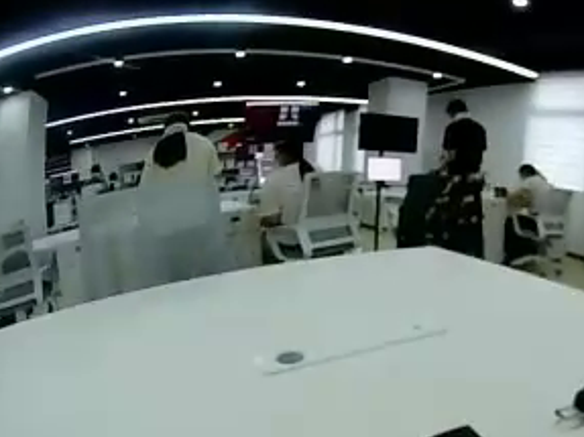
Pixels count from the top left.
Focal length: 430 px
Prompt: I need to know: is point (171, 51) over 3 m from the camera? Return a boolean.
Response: True

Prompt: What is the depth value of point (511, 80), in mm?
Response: Point (511, 80) sits about 4741 mm away.

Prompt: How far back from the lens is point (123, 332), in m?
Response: Roughly 0.766 m.

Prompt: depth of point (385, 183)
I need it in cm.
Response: Looks like 391.1 cm.

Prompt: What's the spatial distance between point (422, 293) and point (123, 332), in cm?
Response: They're about 59.6 cm apart.

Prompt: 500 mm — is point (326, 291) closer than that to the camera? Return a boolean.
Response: False

